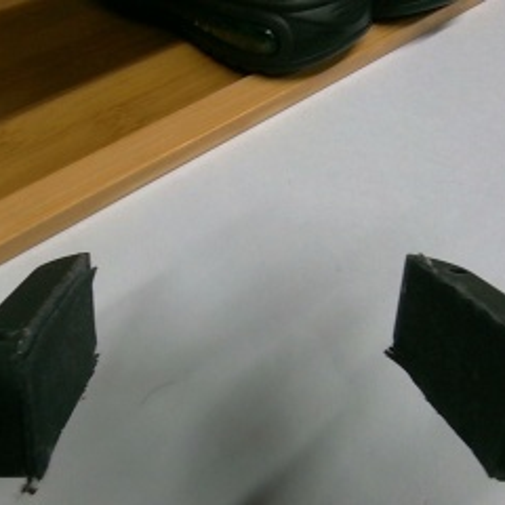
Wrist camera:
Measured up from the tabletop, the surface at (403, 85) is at 0.000 m.
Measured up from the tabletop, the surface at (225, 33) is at 0.023 m.
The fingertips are 0.039 m off the tabletop.
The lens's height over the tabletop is 0.137 m.
